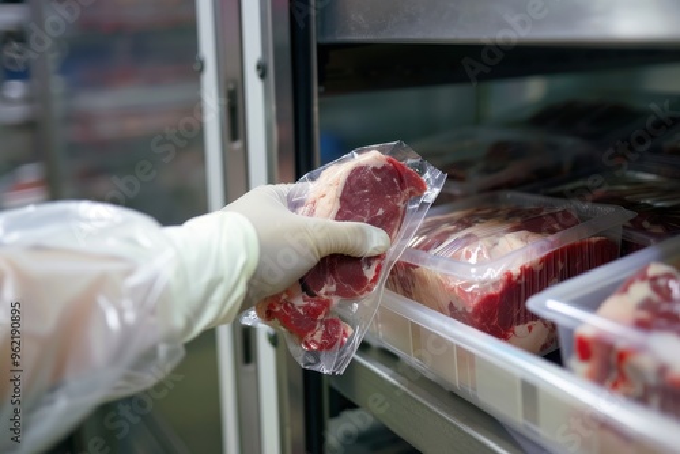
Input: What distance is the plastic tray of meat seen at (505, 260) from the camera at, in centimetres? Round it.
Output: The plastic tray of meat seen at (505, 260) sits about 86 centimetres away.
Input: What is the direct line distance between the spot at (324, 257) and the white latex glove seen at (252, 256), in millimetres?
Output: approx 73 millimetres
